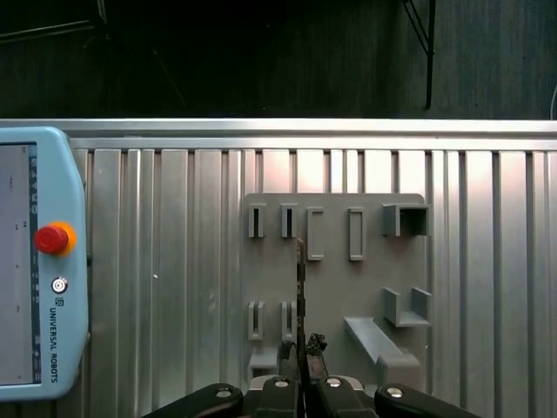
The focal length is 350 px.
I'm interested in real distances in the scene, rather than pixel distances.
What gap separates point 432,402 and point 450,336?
34.3cm

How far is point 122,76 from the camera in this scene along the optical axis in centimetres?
124.1

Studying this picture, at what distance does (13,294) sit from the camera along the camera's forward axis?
1.211 ft

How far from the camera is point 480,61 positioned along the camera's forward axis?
123.8 cm

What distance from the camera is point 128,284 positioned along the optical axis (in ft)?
1.305

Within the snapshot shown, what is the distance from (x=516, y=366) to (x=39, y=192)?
1.860 ft

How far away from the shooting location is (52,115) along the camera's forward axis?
4.079 ft

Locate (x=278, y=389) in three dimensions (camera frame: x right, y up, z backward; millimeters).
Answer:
(0, -55, -107)

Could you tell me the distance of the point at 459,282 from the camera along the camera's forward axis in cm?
39.8

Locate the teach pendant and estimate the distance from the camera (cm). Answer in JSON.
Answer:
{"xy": [74, 192], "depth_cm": 36.6}

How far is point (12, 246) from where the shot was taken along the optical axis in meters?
0.369

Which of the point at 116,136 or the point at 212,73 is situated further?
the point at 212,73

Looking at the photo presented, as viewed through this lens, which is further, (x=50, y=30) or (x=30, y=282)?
(x=50, y=30)

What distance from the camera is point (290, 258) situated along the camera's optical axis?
15.40 inches

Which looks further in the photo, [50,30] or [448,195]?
[50,30]

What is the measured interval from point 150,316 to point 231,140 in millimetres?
224

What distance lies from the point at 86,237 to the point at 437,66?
4.210ft

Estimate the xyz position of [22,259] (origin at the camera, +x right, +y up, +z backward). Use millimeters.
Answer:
(-276, -49, -369)
